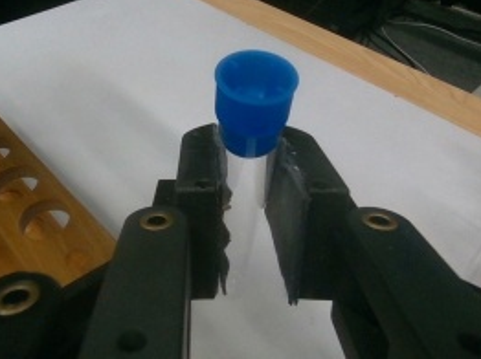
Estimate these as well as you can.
<question>If the image were rotated by two quarter turns, would the wooden tube rack at column 0, row 217 sit on the right or left?</question>
<answer>right</answer>
<question>Moving the wooden tube rack at column 0, row 217 the least distance sideways to touch a side border, which border, left or right, would it touch?</question>
<answer>left</answer>
